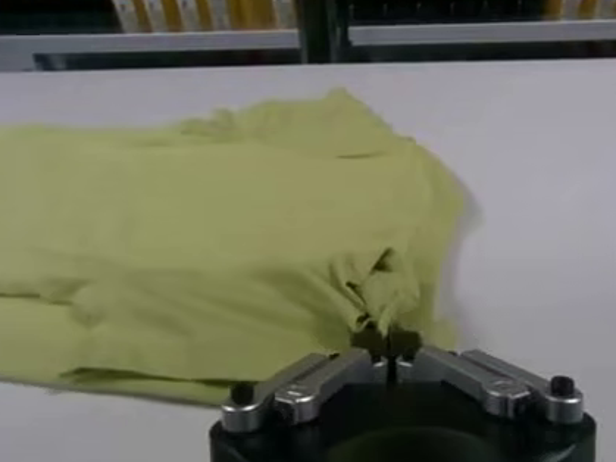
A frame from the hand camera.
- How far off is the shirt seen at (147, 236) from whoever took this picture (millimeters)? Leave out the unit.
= 333
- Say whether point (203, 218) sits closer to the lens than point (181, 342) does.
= no
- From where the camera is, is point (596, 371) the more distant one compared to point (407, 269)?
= no
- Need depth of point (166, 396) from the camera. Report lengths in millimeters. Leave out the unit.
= 234
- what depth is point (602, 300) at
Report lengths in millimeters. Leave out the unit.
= 239
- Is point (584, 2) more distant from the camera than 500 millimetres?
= yes
